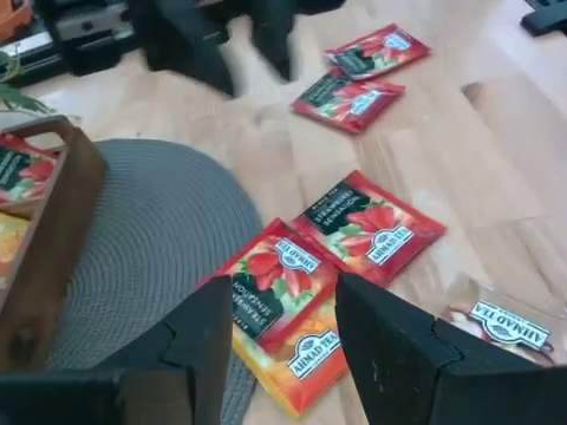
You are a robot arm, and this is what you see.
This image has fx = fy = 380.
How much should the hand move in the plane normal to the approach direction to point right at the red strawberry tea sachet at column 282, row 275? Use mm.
right by 13 millimeters / down by 62 millimeters
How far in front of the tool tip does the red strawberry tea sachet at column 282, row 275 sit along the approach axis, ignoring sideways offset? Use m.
0.118 meters
